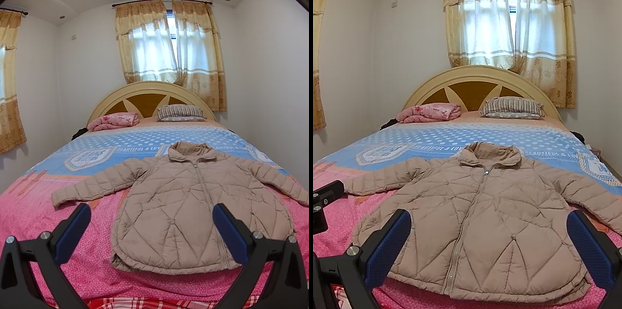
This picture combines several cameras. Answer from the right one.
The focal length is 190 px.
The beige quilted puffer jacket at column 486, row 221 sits 370 mm from the camera.
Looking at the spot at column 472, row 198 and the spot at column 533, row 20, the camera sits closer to the spot at column 472, row 198.
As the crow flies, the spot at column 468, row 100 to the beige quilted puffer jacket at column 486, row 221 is 1840 mm.
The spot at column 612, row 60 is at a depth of 1370 mm.
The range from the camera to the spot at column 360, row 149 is 1046 mm.
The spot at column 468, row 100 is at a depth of 2054 mm.
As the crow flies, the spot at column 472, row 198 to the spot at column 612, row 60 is 2068 mm.
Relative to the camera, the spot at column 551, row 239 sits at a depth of 306 mm.
